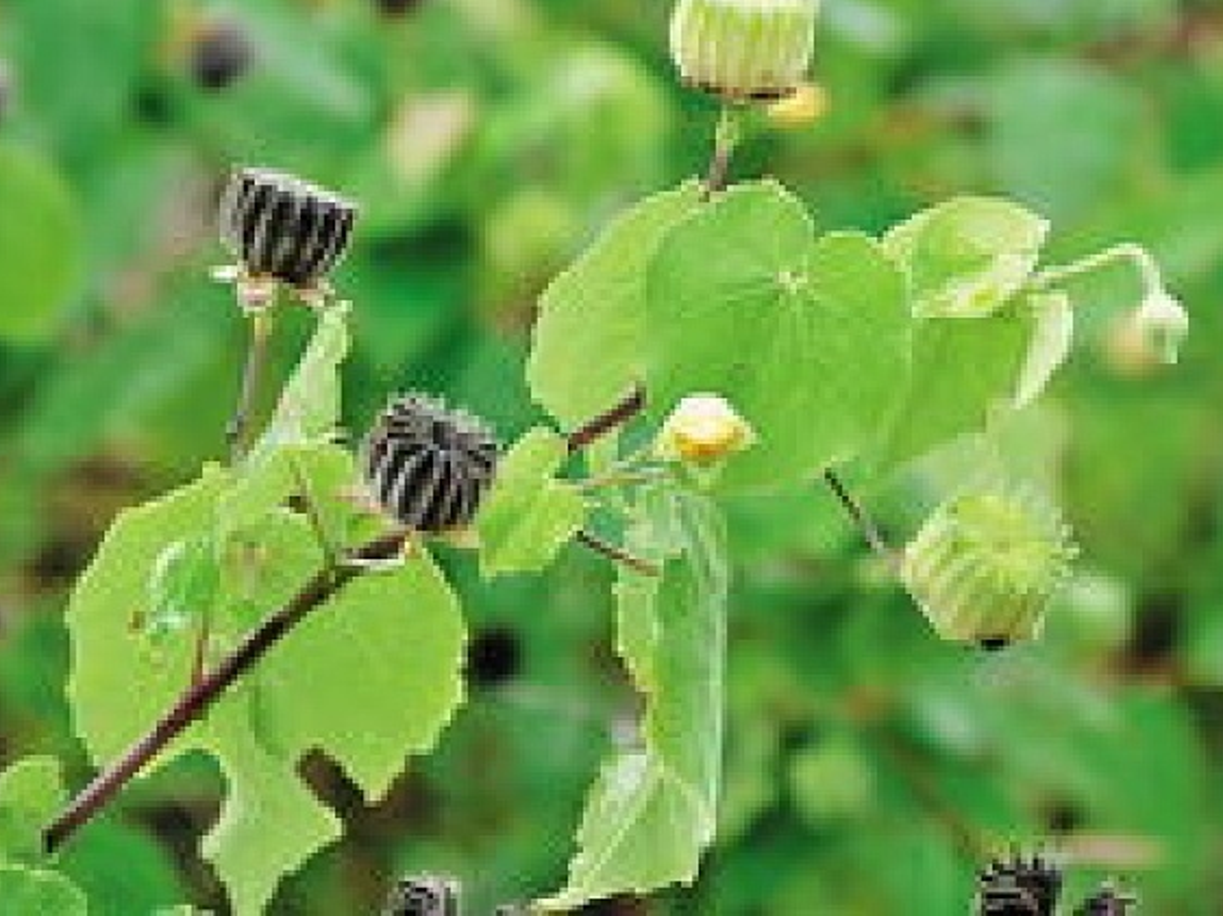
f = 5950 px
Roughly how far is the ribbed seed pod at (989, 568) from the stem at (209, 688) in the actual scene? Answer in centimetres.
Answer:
I get 8.7 centimeters.
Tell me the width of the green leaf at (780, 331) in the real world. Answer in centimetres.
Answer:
About 3.3 centimeters across.
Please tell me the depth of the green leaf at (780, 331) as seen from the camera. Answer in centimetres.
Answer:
Its depth is about 65.4 centimeters.
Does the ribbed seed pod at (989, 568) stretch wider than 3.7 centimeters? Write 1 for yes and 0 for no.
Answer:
0
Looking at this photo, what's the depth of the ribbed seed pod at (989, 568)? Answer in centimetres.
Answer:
It's about 65.1 centimeters away.
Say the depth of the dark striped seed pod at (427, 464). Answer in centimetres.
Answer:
63.8 centimeters from the camera.
